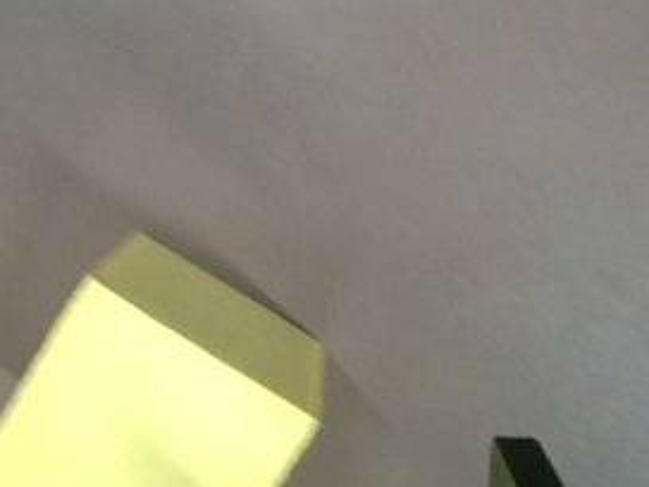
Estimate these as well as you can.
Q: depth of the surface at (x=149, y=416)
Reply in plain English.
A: The distance from the camera to the surface at (x=149, y=416) is 0.216m.
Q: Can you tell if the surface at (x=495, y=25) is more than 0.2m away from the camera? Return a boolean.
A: True
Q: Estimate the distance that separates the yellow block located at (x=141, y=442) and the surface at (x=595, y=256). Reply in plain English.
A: The distance of the yellow block located at (x=141, y=442) from the surface at (x=595, y=256) is about 0.137m.
